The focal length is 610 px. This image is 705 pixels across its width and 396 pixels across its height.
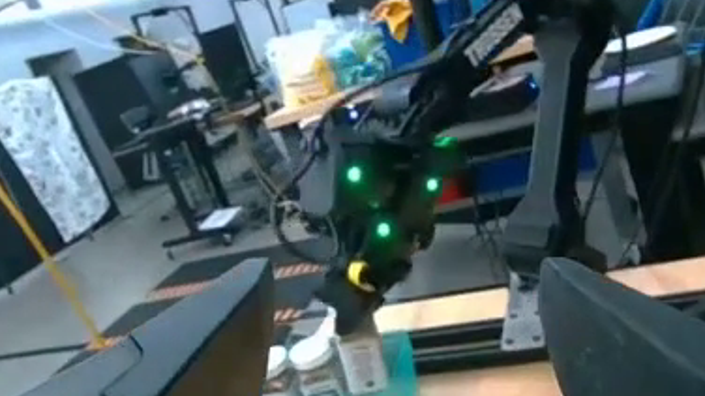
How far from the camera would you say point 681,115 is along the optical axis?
1.007 m

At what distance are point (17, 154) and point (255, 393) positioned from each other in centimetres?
607.6

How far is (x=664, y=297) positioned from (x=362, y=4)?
2285mm

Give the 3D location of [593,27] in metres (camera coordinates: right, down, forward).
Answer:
(0.256, -0.181, 0.637)

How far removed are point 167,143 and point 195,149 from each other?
26.6 cm

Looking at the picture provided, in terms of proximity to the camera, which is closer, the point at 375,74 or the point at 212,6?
the point at 375,74

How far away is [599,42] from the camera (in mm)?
646

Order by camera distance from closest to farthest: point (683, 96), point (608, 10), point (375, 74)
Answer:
1. point (608, 10)
2. point (683, 96)
3. point (375, 74)

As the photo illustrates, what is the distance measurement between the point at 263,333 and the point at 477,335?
0.702 metres

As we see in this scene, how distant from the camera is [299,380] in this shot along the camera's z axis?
0.670m

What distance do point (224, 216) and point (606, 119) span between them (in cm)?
386.5

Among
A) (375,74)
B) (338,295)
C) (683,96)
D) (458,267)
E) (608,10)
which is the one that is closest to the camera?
(338,295)

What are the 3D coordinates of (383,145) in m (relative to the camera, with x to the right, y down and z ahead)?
(0.026, -0.045, 0.516)

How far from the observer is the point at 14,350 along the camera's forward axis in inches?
152.46

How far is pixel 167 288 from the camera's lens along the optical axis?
3.903m

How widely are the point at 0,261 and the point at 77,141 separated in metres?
1.296

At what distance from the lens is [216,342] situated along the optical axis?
75 millimetres

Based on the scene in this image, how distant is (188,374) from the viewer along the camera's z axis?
0.218 feet

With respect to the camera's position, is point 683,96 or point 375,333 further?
point 683,96

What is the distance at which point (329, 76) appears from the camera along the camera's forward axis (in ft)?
7.759

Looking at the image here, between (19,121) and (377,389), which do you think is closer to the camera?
(377,389)

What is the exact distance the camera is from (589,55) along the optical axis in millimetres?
646

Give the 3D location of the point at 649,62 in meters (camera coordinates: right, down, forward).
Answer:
(0.577, -0.262, 1.162)
